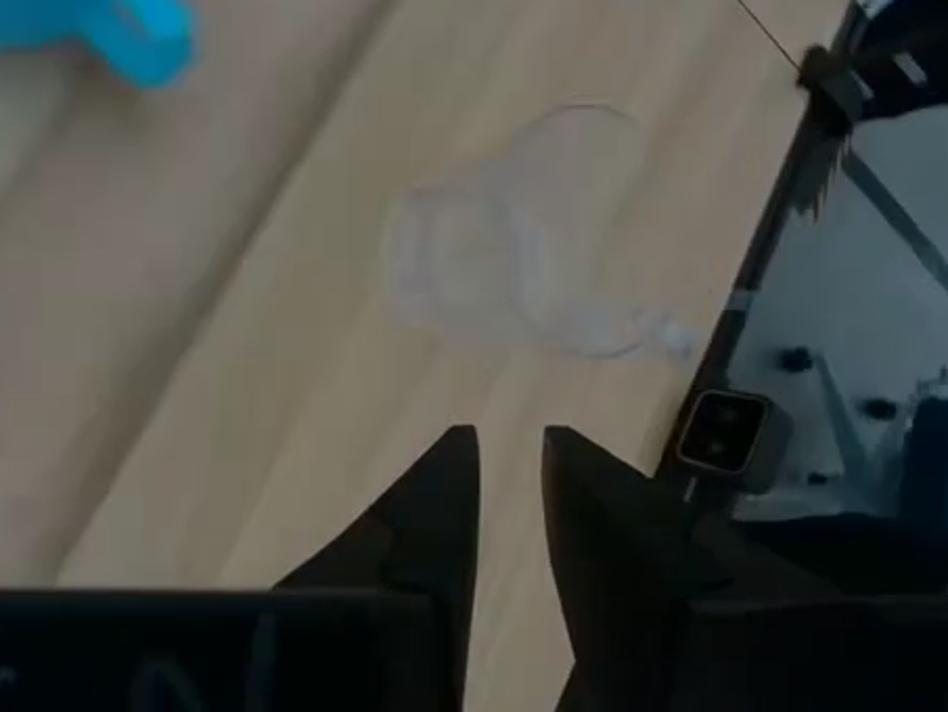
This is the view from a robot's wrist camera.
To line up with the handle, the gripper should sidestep left.
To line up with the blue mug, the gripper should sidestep left.
